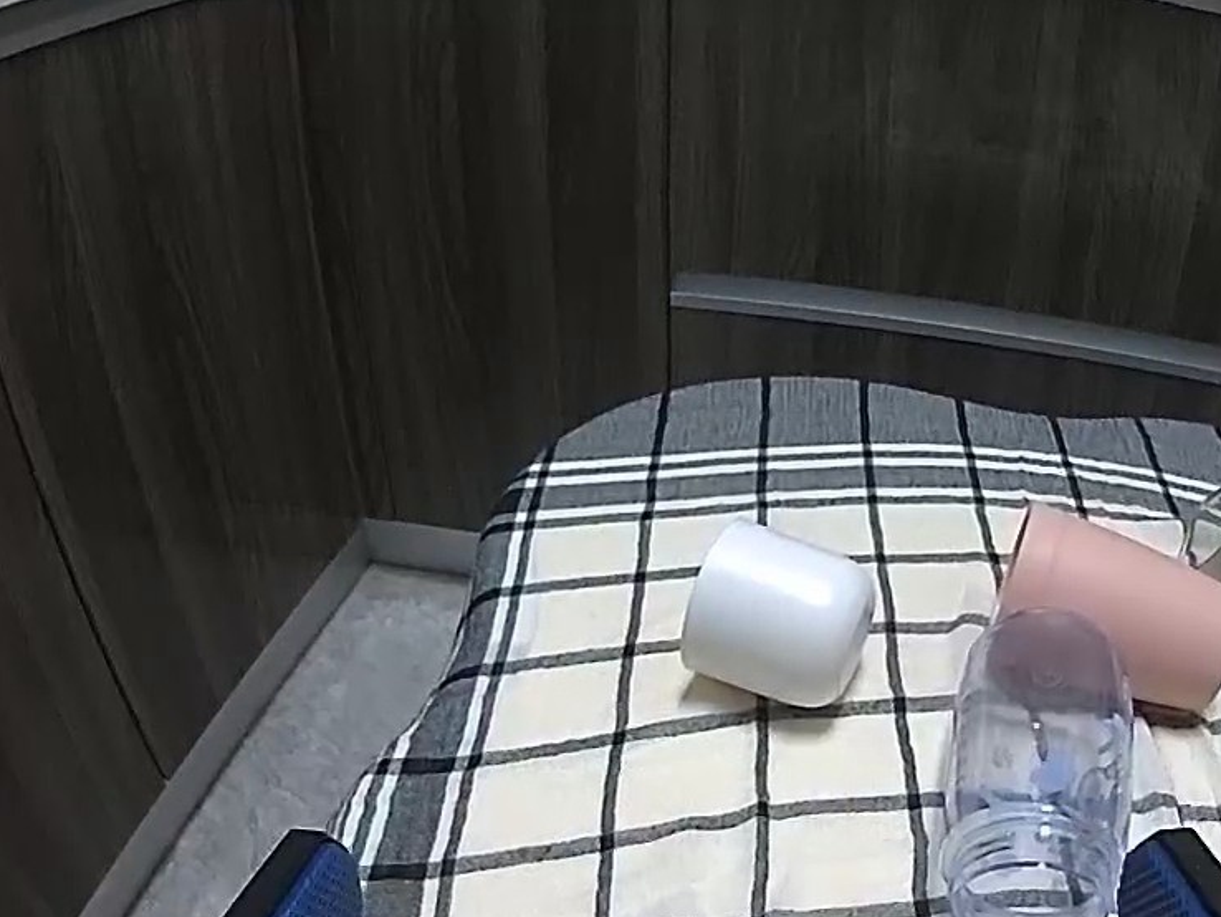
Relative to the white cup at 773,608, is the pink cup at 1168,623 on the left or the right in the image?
right

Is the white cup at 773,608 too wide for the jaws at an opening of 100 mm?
no

